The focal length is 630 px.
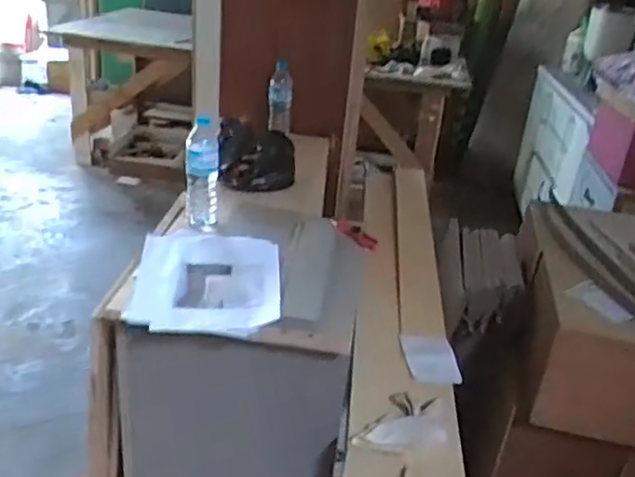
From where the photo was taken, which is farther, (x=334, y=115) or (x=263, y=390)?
(x=334, y=115)

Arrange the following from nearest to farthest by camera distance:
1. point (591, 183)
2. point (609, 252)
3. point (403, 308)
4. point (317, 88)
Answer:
point (403, 308) → point (609, 252) → point (317, 88) → point (591, 183)

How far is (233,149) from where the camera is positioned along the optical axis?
62.01 inches

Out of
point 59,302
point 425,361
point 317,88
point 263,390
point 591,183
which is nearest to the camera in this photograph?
point 263,390

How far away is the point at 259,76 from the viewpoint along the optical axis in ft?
6.414

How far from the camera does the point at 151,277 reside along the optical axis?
1096 millimetres

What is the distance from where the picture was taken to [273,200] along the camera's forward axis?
196.5cm

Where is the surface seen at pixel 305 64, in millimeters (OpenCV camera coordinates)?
(-35, -519, 1894)

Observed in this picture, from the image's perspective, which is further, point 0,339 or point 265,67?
point 0,339

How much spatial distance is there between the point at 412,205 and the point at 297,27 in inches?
24.63

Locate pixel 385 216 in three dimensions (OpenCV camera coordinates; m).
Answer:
(0.204, -0.066, 1.919)

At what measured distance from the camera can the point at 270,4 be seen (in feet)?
6.117

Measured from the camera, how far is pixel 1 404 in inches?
74.99

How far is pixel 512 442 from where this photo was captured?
1582 mm

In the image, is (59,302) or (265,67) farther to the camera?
(59,302)

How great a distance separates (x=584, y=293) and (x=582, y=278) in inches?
5.55

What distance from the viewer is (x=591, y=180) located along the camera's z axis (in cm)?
226.9

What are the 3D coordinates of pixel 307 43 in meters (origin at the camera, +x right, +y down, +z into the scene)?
(-0.029, -0.575, 1.868)

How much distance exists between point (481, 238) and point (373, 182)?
46.3 centimetres

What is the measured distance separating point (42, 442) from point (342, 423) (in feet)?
3.639

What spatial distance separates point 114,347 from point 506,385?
0.973m

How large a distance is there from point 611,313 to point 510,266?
38.2 cm

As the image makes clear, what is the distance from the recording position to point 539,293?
150.8 cm
